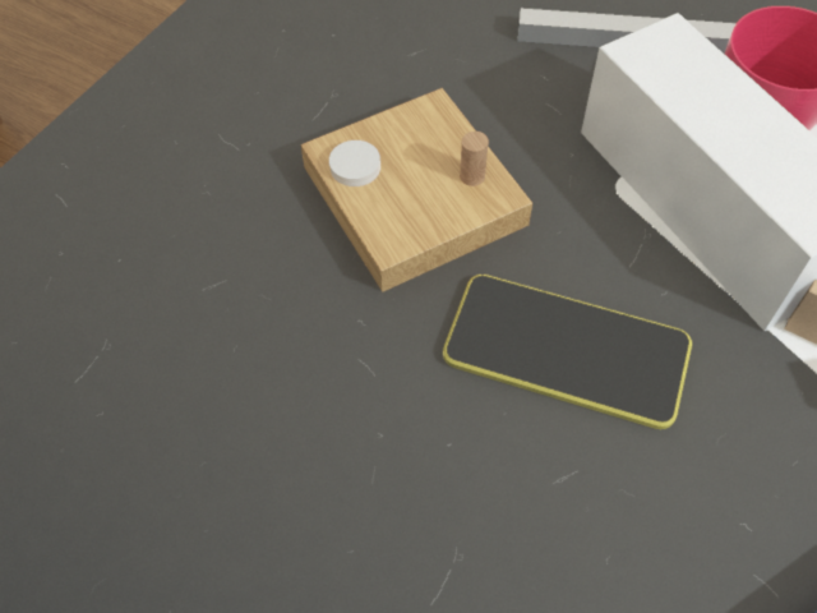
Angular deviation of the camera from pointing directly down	32 deg
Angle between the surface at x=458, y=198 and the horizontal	0 deg
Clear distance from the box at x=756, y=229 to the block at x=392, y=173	3 in
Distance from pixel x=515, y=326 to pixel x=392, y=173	6 in
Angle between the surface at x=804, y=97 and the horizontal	90 deg
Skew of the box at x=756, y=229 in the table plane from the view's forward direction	29 deg
